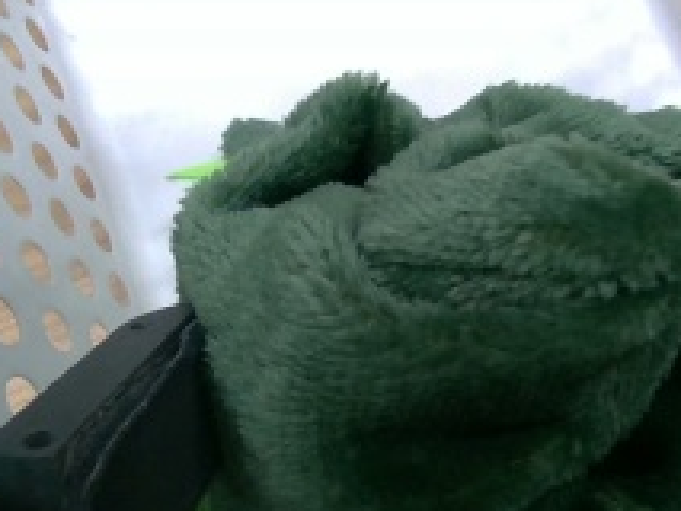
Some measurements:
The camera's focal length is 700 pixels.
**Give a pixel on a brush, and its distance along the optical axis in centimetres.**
Brush not found

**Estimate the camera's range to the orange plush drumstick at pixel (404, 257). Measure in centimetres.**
Not in frame

